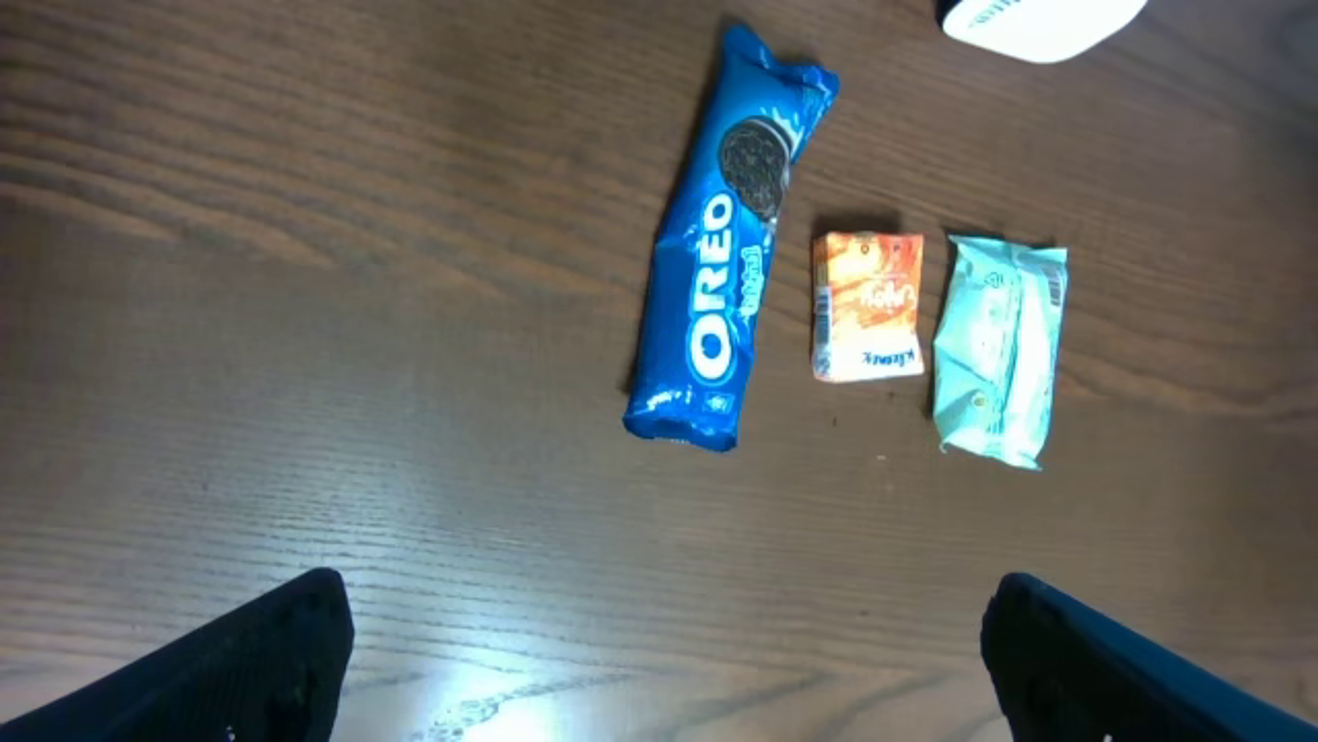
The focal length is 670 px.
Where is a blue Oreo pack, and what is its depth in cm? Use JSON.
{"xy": [725, 248], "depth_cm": 30.7}
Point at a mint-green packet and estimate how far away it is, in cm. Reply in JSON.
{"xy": [1003, 341], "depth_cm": 35.9}
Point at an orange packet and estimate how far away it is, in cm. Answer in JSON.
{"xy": [865, 301], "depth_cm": 33.1}
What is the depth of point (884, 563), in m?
0.384
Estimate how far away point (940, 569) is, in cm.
39.5
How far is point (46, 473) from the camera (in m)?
0.267
